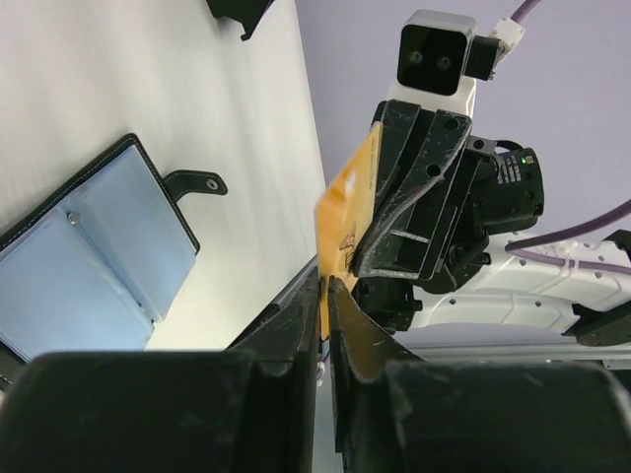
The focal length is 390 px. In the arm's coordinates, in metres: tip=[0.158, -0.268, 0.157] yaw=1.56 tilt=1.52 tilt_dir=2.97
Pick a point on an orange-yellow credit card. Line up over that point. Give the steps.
Orange-yellow credit card: pixel (345, 207)
Where the gripper would land: (54, 320)
Error right in the image ≈ -0.020 m (measured in the arm's xy plane; from this camera angle, the point appears right of the landing spot)
Error up in the image ≈ 0.020 m
Image right, in the arm's axes = (cos(yaw), sin(yaw)) = (cos(1.56), sin(1.56)) = (0.011, 1.000)
Image up, in the arm's axes = (-sin(yaw), cos(yaw)) = (-1.000, 0.011)
Move = error right × image right + error up × image up = -0.020 × (0.011, 1.000) + 0.020 × (-1.000, 0.011) = (-0.020, -0.020) m
Goal = tip + move = (0.158, -0.268) + (-0.020, -0.020) = (0.138, -0.288) m
Distance to move = √((-0.020)² + (-0.020)²) = 0.028 m
Lined up already (within 0.02 m)? 0.028 ≥ 0.02, so no
